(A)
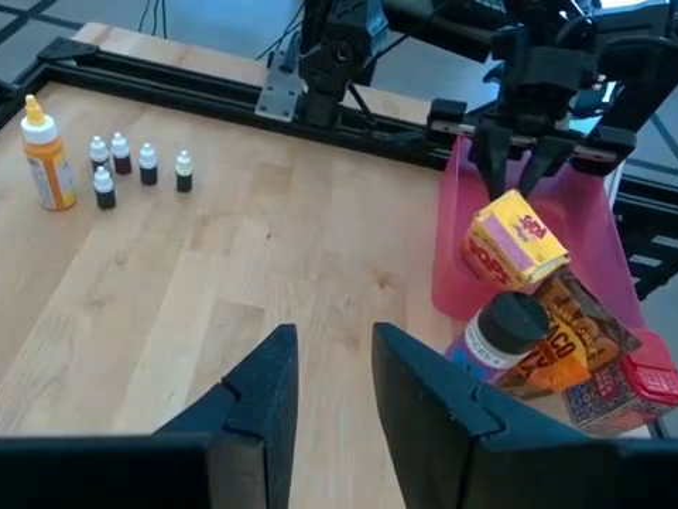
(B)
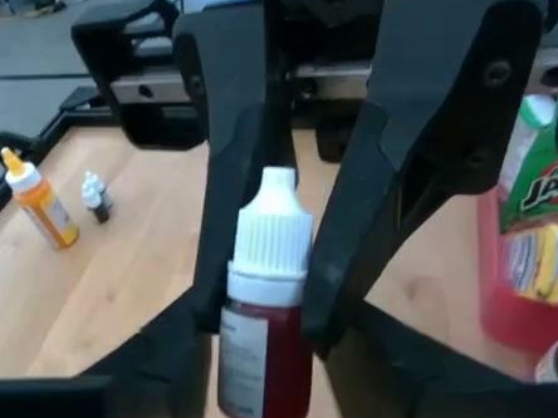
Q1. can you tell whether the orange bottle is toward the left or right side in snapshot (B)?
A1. left

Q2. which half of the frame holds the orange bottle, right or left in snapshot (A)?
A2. left

